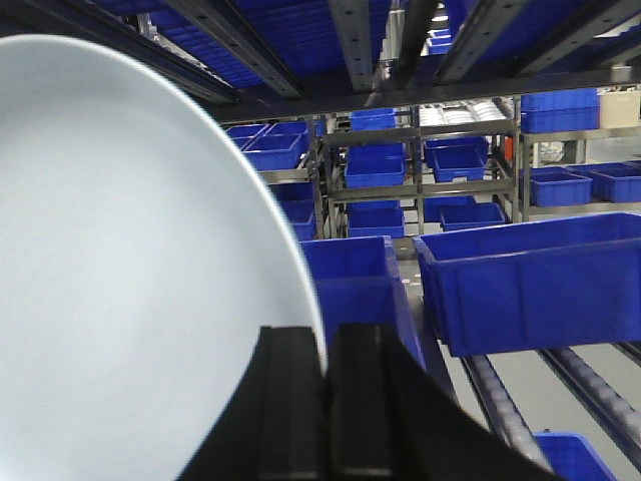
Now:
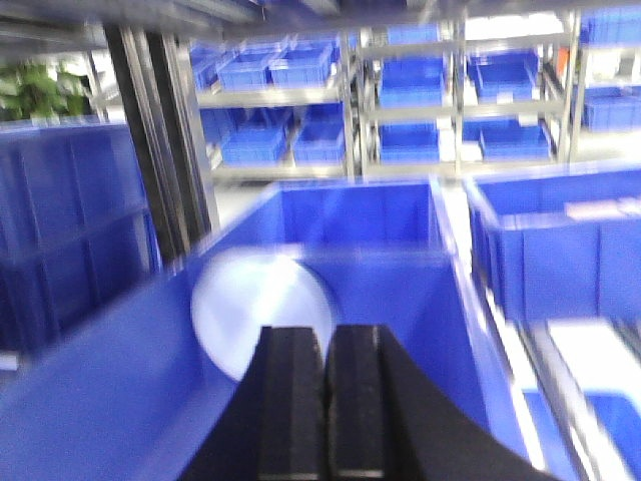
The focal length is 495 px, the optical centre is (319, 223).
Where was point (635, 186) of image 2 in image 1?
[557, 237]
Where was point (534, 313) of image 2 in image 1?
[473, 340]
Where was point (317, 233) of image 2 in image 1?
hidden
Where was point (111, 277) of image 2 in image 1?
hidden
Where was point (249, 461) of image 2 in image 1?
on the gripper
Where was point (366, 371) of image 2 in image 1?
on the gripper
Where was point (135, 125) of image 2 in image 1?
hidden
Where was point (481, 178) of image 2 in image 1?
[429, 235]
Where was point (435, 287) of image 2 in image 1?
[380, 306]
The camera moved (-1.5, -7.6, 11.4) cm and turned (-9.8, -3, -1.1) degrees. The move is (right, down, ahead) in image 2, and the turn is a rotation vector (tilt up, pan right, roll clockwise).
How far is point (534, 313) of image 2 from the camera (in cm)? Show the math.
Same point in image 1: (473, 340)
Lens distortion: small
Corrected for the turn = (473, 340) rotated by (9.8, 3, 1.1) degrees = (496, 258)
Disparity in y = 258 - 313 = -55 px
Pixels from centre = 258 - 223 = 35 px
Depth = (focal length * move down - pixels from centre * move ahead) / disparity = (495 * (-7.6) - 35 * 11.4) / (-55) = (-3762 - 399) / (-55) = -4161 / (-55) = 75.7 cm
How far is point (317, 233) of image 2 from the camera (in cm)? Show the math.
Same point in image 1: hidden, so can't triangulate
Depth ~ 104.7 cm
